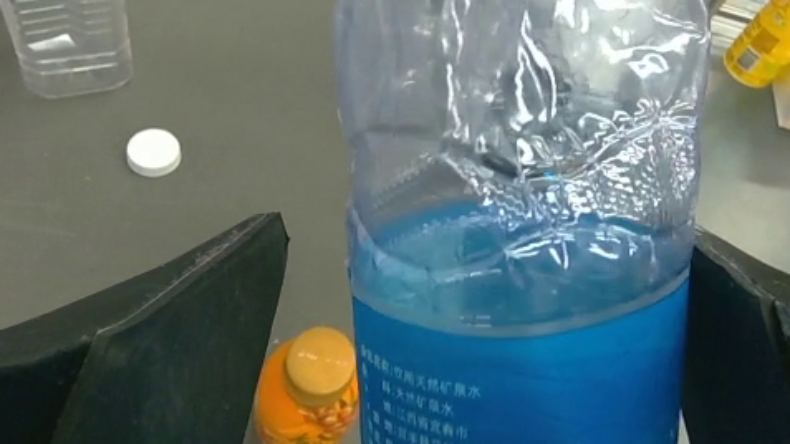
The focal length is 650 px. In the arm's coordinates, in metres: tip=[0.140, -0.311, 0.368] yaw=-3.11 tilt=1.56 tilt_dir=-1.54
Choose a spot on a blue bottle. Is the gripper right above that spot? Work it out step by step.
Blue bottle: pixel (522, 37)
Where the gripper would land: (463, 228)
Gap right in the picture: about -0.010 m, after correcting for the viewing angle (in raw pixels, the point is right of the landing spot)
Gap up in the picture: about -0.015 m, after correcting for the viewing angle (in raw pixels, the point is above the landing spot)
Picture right, in the arm's axes = (cos(yaw), sin(yaw)) = (cos(-3.11), sin(-3.11)) = (-1.000, -0.032)
Picture up, in the arm's axes = (-sin(yaw), cos(yaw)) = (0.032, -1.000)
Move = gap right * picture right + gap up * picture up = -0.010 * (-1.000, -0.032) + (-0.015) * (0.032, -1.000) = (0.010, 0.015) m
Goal = tip + move = (0.140, -0.311) + (0.010, 0.015) = (0.150, -0.296) m
Distance to move = sqrt(0.010^2 + 0.015^2) = 0.018 m
Lined up (within 0.02 m)? 0.018 < 0.02, so yes
